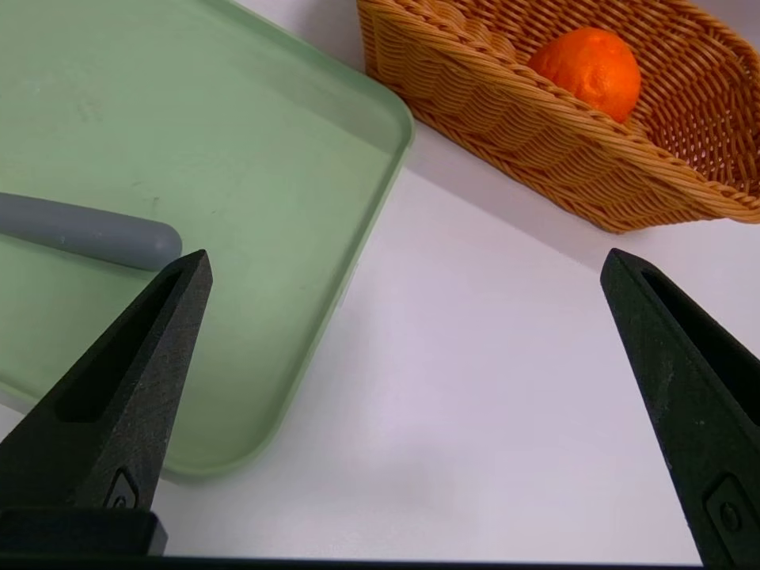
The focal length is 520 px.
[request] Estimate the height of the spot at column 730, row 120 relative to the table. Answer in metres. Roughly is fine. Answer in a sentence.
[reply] Relative to the table, the height of the spot at column 730, row 120 is 0.07 meters.
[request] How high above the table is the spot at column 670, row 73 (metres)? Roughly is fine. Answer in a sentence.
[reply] The spot at column 670, row 73 is 0.05 meters above the table.
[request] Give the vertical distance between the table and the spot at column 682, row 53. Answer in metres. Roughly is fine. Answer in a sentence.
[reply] Measured up from the table, the spot at column 682, row 53 is at 0.06 meters.
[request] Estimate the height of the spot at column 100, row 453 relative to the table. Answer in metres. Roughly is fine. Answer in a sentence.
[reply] The spot at column 100, row 453 is 0.17 meters above the table.
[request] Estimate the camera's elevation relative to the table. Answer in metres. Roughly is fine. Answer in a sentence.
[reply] The lens's height over the table is 0.24 meters.
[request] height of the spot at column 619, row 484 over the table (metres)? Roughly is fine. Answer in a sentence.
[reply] Relative to the table, the height of the spot at column 619, row 484 is 0.00 meters.
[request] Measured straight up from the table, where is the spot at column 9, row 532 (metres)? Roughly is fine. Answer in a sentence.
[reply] Measured up from the table, the spot at column 9, row 532 is at 0.17 meters.
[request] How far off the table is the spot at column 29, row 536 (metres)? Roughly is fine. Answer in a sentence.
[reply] Measured up from the table, the spot at column 29, row 536 is at 0.18 meters.
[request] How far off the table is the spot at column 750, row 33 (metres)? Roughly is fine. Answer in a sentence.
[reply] Relative to the table, the height of the spot at column 750, row 33 is 0.09 meters.
